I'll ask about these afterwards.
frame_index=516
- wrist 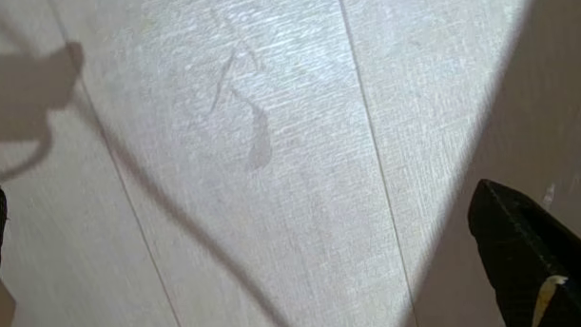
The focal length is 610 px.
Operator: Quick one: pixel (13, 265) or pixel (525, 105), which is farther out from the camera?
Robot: Pixel (525, 105).
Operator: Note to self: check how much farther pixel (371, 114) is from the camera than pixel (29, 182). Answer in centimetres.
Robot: About 6.7 centimeters.
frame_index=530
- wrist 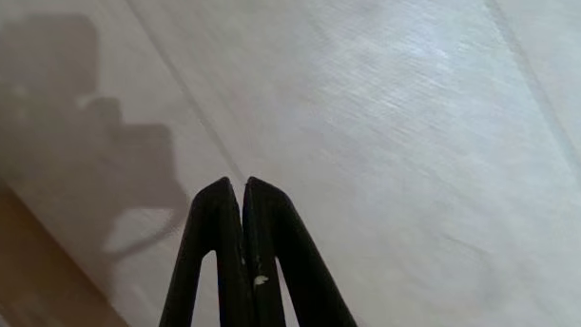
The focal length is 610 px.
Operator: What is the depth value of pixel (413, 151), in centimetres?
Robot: About 45.5 centimeters.
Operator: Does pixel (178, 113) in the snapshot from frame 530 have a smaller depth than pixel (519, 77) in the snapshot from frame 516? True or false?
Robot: True.
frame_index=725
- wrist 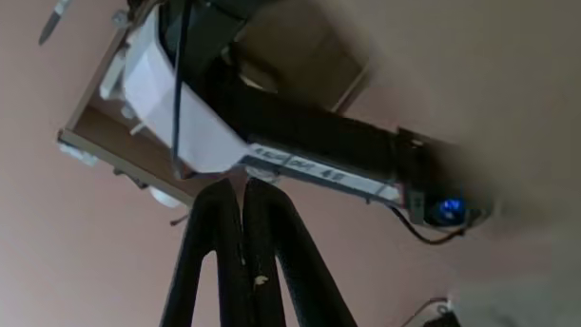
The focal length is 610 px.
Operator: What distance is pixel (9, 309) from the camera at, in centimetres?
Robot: About 169.3 centimeters.
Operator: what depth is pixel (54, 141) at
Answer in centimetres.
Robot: About 149.8 centimeters.
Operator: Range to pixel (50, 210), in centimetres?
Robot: About 157.6 centimeters.
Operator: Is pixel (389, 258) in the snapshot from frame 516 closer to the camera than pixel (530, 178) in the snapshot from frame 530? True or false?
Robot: False.
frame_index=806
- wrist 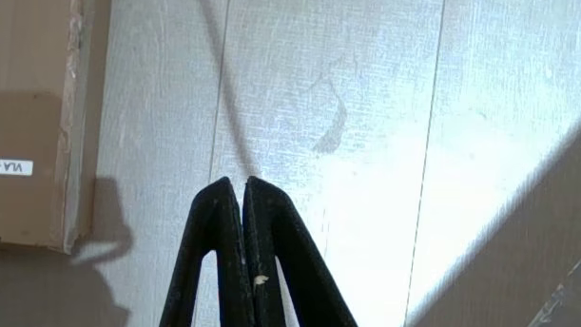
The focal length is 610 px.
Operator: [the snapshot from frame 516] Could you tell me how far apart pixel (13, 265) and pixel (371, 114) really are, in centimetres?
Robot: About 30.8 centimeters.
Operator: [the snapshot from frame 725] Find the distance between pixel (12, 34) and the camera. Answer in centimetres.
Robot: About 137.3 centimeters.
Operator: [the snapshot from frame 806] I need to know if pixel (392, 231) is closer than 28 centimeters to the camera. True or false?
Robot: False.
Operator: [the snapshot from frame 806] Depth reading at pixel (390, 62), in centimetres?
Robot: About 60.7 centimeters.
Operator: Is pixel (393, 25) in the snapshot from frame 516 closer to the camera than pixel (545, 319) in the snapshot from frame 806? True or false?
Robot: True.
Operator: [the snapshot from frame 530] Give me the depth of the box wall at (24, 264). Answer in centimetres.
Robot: About 38.4 centimeters.
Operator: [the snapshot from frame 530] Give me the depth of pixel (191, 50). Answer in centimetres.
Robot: About 44.0 centimeters.
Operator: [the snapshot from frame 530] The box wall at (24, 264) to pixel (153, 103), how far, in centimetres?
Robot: About 14.6 centimeters.
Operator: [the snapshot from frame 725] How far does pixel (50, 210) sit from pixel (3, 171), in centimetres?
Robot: About 16.2 centimeters.
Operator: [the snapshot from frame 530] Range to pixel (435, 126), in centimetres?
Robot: About 45.4 centimeters.
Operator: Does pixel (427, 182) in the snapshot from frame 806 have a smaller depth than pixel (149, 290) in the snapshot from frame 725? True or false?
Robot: True.
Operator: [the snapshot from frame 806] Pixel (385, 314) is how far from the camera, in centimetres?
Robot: About 59.6 centimeters.
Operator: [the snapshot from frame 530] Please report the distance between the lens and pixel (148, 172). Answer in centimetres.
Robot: About 44.2 centimeters.
